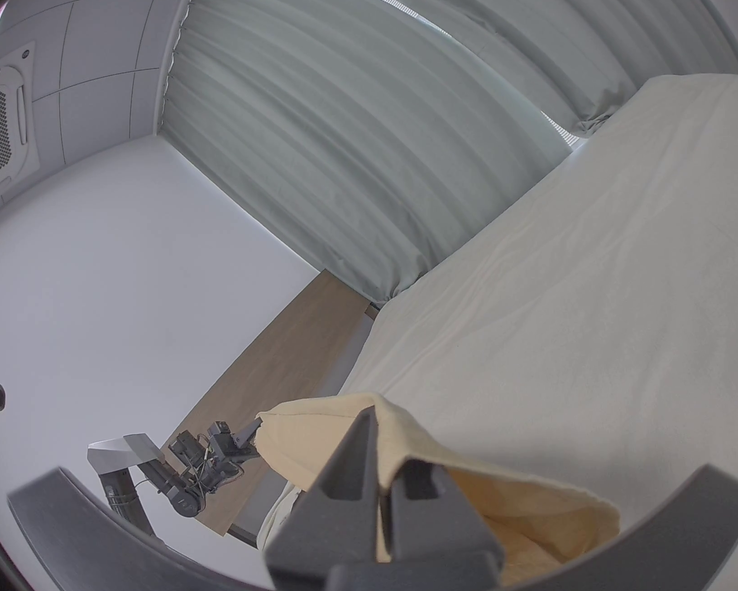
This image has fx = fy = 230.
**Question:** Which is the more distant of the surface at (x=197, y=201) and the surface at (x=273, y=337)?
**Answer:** the surface at (x=197, y=201)

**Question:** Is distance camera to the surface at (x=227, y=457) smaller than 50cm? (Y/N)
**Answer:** Y

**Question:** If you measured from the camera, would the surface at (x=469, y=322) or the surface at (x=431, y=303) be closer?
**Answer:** the surface at (x=469, y=322)

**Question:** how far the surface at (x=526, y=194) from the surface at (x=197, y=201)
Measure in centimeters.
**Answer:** ~199.9cm

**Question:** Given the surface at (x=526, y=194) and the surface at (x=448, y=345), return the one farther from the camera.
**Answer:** the surface at (x=526, y=194)

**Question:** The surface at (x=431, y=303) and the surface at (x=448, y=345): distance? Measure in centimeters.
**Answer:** ~33.7cm

